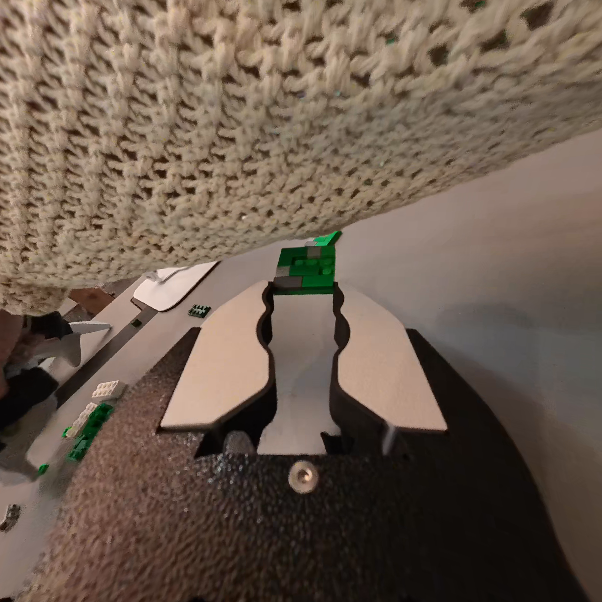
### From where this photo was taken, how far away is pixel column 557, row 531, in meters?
I'd estimate 0.092 m.

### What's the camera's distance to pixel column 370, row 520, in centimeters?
4.4 cm.

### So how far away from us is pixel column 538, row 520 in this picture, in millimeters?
Roughly 47 mm.

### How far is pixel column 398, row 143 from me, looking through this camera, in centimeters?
Roughly 7.7 cm.

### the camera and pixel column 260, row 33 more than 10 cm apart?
No.

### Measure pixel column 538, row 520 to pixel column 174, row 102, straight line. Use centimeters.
Estimated: 12.8 cm.

